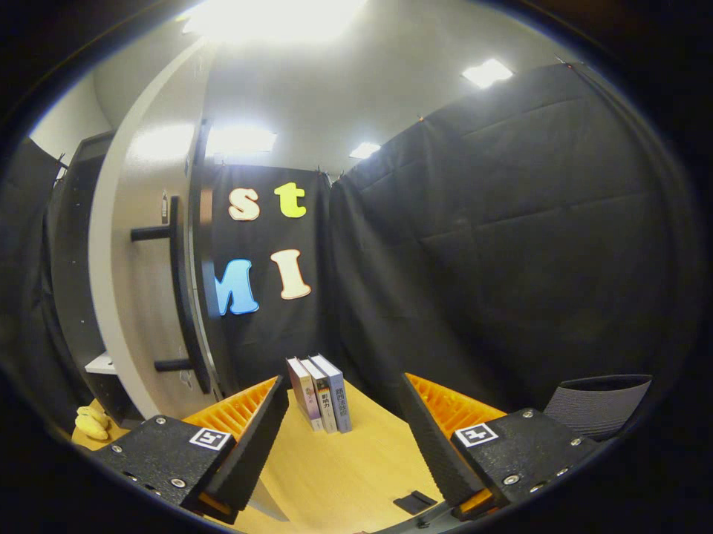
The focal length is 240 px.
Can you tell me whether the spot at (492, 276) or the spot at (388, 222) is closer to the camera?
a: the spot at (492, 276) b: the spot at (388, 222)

a

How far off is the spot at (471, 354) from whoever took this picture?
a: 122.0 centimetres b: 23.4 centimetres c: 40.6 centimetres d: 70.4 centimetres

d

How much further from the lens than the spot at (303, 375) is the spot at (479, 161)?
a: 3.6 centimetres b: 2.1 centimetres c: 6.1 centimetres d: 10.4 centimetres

d

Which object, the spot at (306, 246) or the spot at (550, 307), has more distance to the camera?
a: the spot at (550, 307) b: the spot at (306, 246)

b

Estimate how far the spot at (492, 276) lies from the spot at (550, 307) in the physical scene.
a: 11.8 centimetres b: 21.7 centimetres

b

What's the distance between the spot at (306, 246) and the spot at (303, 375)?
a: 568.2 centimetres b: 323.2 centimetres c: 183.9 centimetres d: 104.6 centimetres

d

